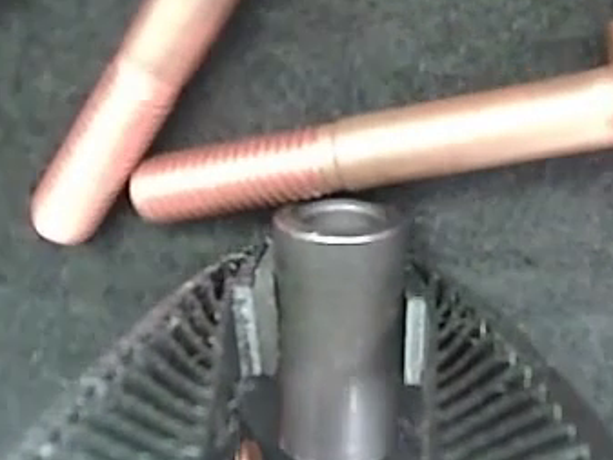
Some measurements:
<question>Tell me if the surface at x=86, y=253 is farther away than the surface at x=202, y=10.
A) Yes B) No</question>
<answer>A</answer>
<question>From this vantage point, how far off is the sleeve at x=333, y=359?
A) 11.5 cm B) 2.4 cm C) 5.3 cm D) 25.1 cm</question>
<answer>A</answer>
<question>Find the depth of the surface at x=128, y=373.
A) 10.6 cm B) 20.0 cm</question>
<answer>A</answer>
<question>Figure out whether the surface at x=462, y=30 or the surface at x=40, y=259 is nearer the camera.
A) the surface at x=40, y=259 B) the surface at x=462, y=30</question>
<answer>B</answer>
